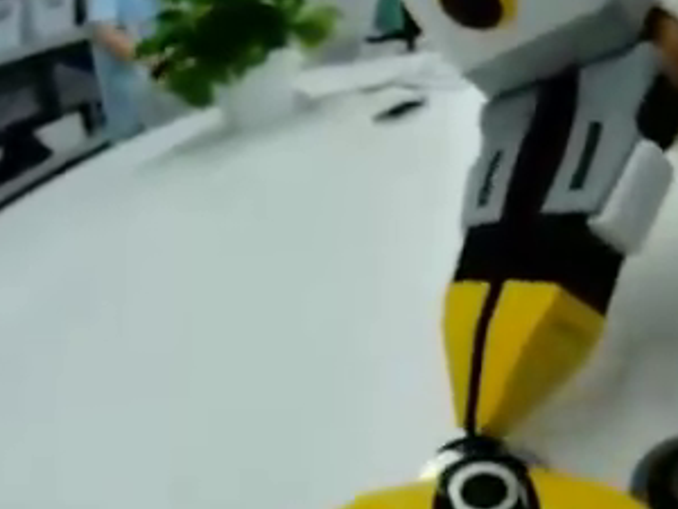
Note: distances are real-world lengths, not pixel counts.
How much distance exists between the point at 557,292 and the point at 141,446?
0.179m

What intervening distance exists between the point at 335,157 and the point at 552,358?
42.9cm

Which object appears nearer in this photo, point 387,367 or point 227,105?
point 387,367

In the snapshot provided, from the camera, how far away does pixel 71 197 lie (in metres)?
0.724

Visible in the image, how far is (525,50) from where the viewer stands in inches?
5.71

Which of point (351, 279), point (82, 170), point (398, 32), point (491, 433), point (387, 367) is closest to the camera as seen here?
point (491, 433)

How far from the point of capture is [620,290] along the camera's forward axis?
204 mm

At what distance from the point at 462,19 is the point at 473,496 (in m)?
0.150

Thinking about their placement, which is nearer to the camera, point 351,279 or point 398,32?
point 351,279

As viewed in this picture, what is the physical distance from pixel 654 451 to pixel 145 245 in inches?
16.02

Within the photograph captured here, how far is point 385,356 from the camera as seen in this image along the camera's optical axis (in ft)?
0.677

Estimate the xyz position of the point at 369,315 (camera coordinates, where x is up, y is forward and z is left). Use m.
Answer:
(-0.030, 0.238, -0.015)

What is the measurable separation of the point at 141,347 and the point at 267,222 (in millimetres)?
158

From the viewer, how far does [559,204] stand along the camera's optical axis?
128 millimetres

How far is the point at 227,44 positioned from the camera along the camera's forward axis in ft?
2.350

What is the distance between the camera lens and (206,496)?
0.158 m

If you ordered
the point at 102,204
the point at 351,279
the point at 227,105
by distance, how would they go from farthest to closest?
the point at 227,105, the point at 102,204, the point at 351,279

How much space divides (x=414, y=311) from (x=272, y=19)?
651 millimetres

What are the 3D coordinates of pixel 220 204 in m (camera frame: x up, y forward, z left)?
(0.048, 0.463, 0.118)

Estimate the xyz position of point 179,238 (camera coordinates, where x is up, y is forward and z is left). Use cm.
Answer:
(1.3, 40.1, 13.9)

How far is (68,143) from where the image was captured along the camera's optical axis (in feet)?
7.420

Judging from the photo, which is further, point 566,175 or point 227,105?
point 227,105

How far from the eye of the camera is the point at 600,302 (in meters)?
0.118
